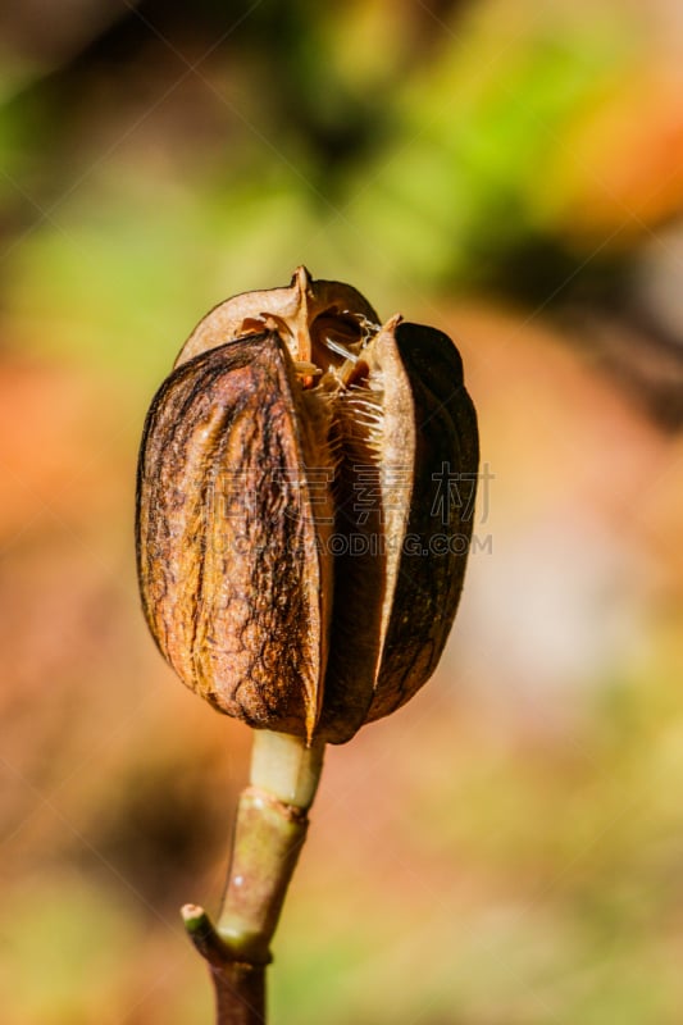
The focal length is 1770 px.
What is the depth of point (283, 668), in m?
0.16
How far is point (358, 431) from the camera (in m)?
0.16
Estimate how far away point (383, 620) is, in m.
0.16
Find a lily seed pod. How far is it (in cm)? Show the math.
Position in the image: (306, 506)
Endpoints: (295, 733), (322, 283)
Size in the image = √((322 − 295)² + (733 − 283)²) = 451 px
Physical size ≈ 4.0 cm
Depth = focal length × physical size ÷ size in the image = 1770 × 4.0 ÷ 451 = 15.7 cm
